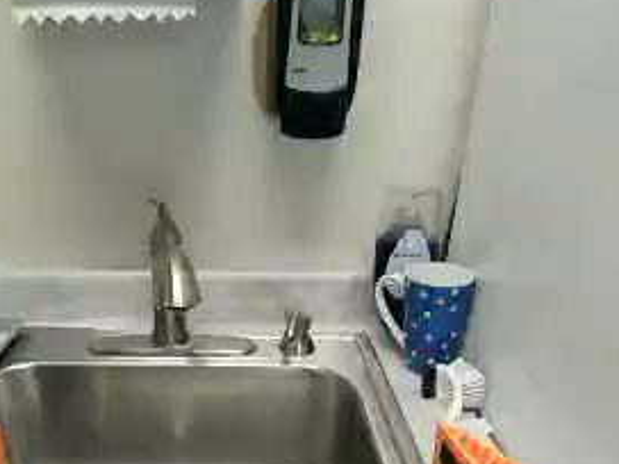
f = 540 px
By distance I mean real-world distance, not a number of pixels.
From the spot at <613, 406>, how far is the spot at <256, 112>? Somewhere around 58.9 centimeters.
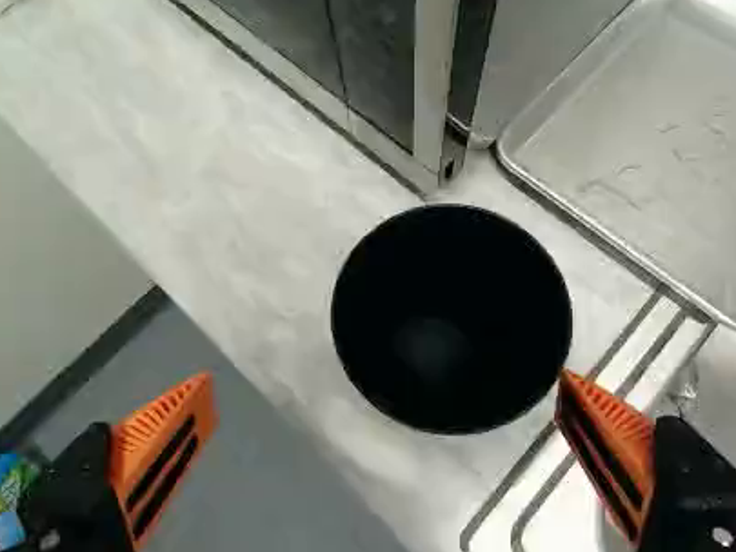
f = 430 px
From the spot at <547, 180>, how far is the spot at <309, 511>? Somewhere around 100.5 centimeters.
